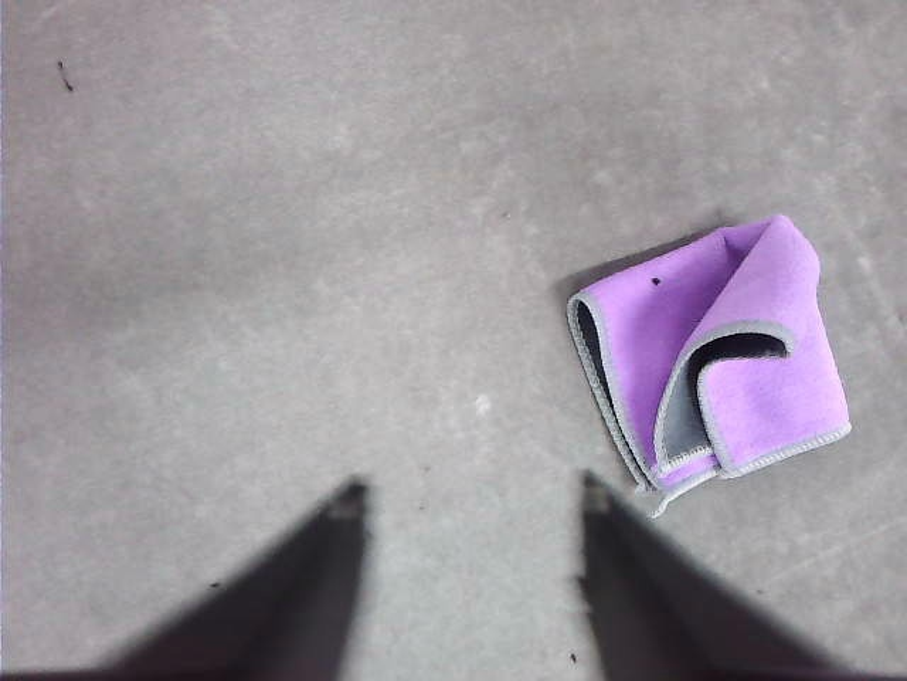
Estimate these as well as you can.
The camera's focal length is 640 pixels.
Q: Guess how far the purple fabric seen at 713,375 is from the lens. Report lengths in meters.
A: 0.339 m
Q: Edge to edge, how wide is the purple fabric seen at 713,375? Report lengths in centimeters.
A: 13.6 cm
